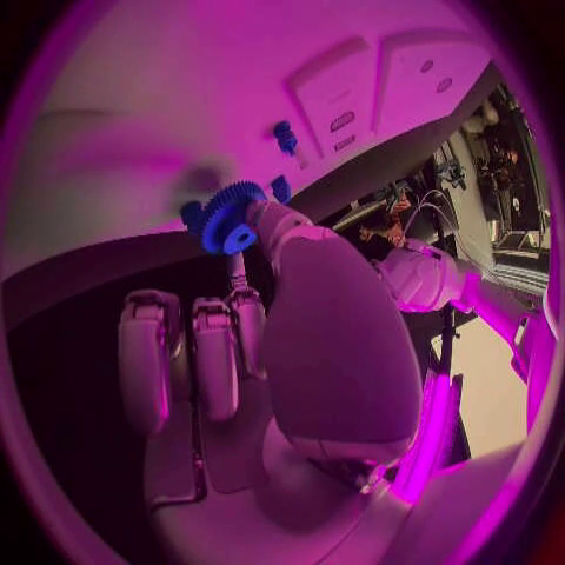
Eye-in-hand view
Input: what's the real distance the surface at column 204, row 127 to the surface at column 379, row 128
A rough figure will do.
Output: Approximately 0.18 metres.
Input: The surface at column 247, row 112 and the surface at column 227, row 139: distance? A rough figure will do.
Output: Approximately 0.02 metres.
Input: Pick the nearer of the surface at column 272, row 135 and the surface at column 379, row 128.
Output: The surface at column 272, row 135.
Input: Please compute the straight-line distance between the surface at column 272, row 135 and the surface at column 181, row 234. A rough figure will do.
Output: Approximately 0.15 metres.
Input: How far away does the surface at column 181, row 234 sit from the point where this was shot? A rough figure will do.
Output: Approximately 0.18 metres.
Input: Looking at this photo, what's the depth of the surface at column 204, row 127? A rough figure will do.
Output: Approximately 0.07 metres.
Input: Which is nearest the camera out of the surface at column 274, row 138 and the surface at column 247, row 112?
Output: The surface at column 247, row 112.
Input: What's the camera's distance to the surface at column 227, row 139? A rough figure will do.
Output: Approximately 0.09 metres.
